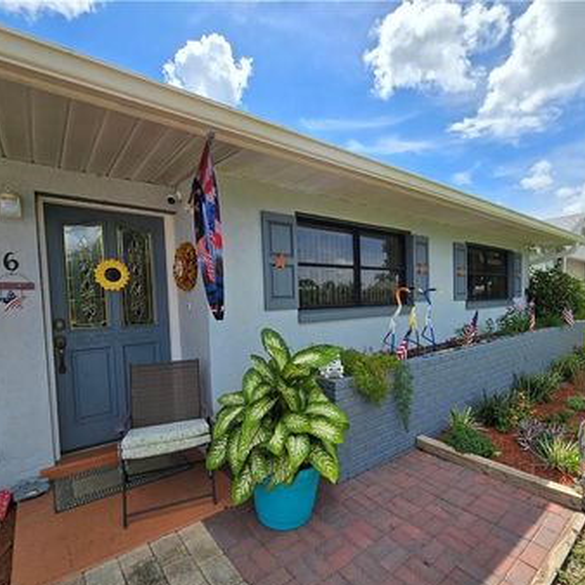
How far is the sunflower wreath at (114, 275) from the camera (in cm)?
318.8
